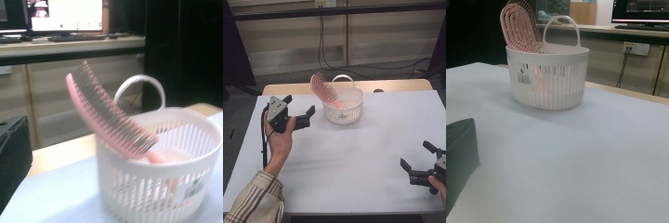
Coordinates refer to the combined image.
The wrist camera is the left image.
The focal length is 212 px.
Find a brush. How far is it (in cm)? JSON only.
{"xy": [111, 112], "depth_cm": 20.2}
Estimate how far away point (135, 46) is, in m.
1.303
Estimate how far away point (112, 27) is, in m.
2.103
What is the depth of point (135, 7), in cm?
193.8
